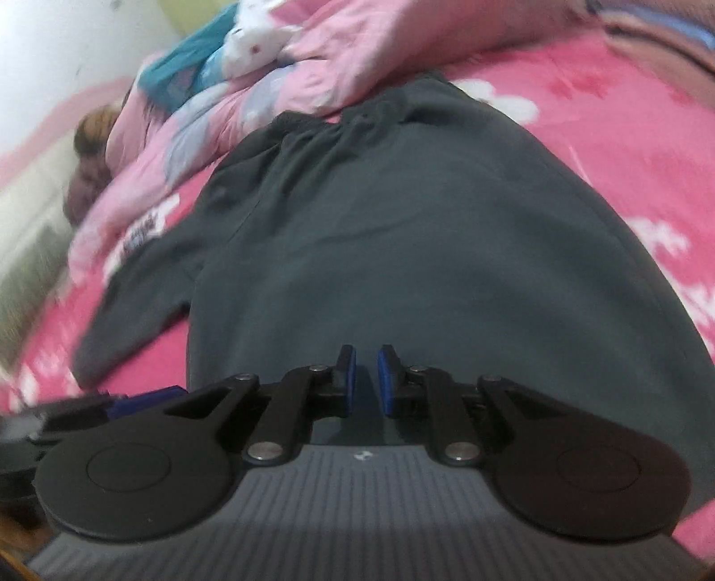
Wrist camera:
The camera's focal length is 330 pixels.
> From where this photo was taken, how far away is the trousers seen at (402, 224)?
232 millimeters
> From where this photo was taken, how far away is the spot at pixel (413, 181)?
263 millimeters
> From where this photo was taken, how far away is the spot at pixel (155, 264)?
322 millimeters
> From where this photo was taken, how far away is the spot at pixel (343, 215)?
272 millimeters
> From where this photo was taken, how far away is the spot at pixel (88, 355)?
283 millimeters
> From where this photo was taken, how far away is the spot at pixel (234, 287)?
258 millimeters
